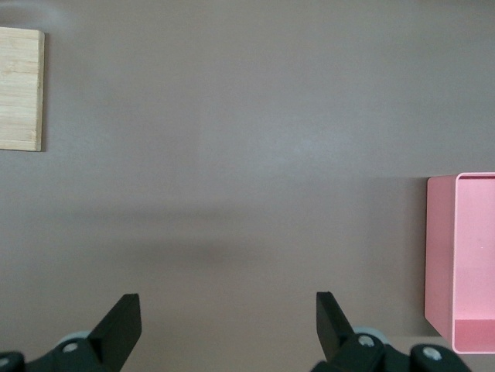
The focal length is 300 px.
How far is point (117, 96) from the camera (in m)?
0.613
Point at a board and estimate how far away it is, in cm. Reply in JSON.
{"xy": [19, 90], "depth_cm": 59.9}
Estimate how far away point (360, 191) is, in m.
0.618
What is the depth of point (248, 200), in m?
0.622
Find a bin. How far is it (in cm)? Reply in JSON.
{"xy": [441, 256], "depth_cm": 56.4}
